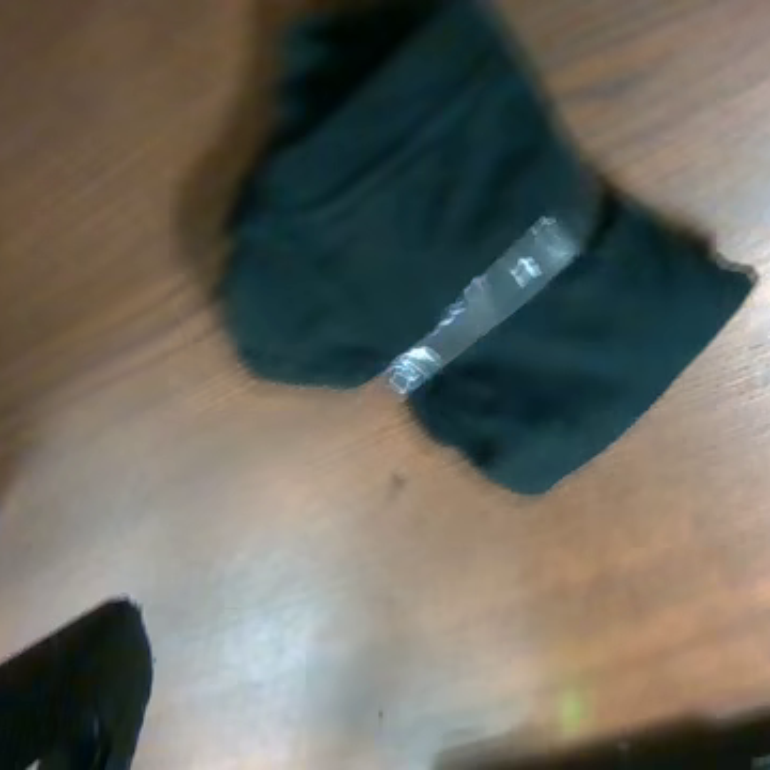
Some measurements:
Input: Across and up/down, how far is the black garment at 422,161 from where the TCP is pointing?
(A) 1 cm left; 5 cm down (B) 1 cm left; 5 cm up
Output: B
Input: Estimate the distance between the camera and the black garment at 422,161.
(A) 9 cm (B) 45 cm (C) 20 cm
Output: C
